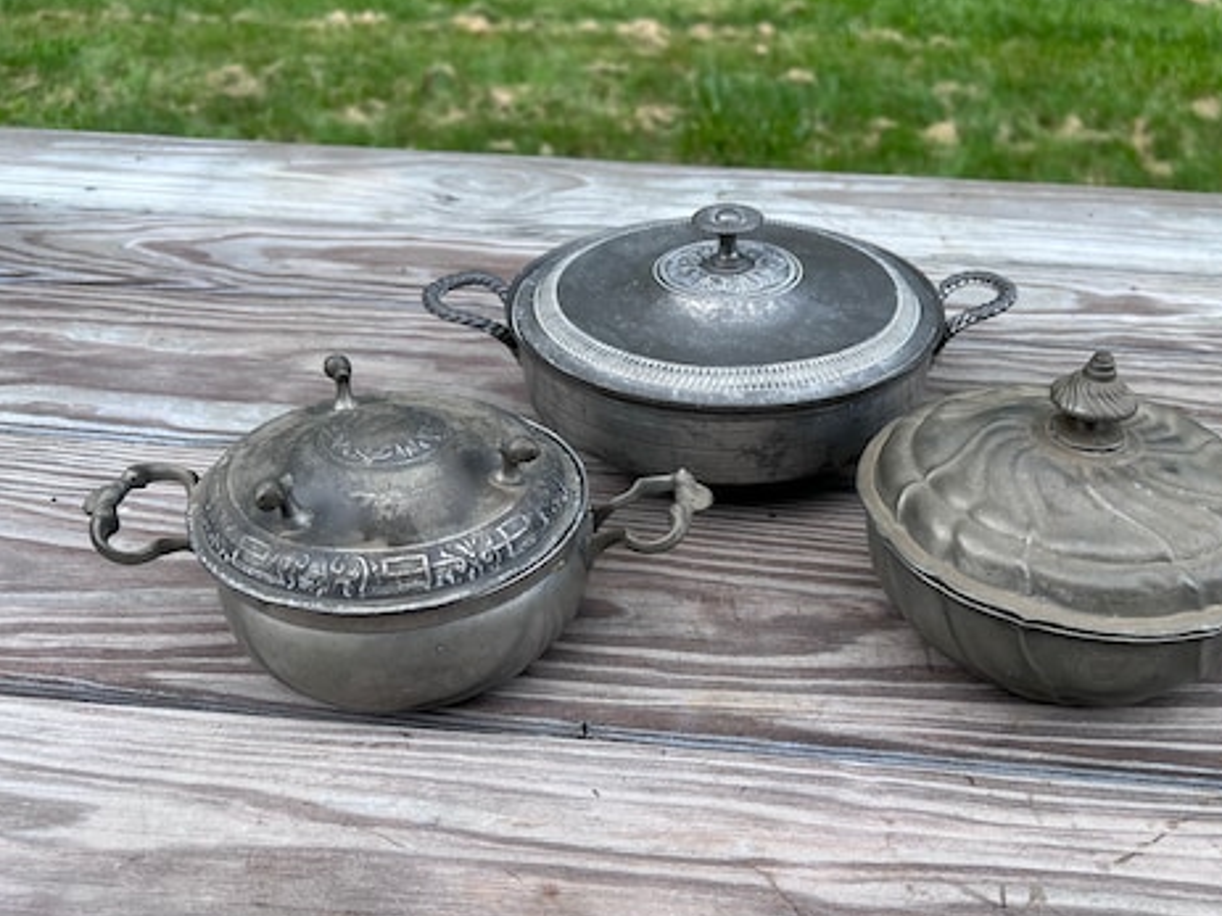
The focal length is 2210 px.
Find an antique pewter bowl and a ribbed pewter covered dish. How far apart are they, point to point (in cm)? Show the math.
Antique pewter bowl: pixel (391, 542), depth ≈ 89.0 cm
Ribbed pewter covered dish: pixel (721, 341), depth ≈ 103.8 cm
Gap in the image plane ≈ 15.8 cm
Depth gap = 103.8 − 89.0 = 14.8 cm
Distance = √(gap in the image plane² + depth gap²) = √(15.8² + 14.8²) = 21.6 cm
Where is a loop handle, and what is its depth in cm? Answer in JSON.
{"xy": [676, 513], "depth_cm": 94.2}
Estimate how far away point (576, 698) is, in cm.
96.8
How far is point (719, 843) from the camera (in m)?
0.900
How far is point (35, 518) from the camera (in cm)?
107.2
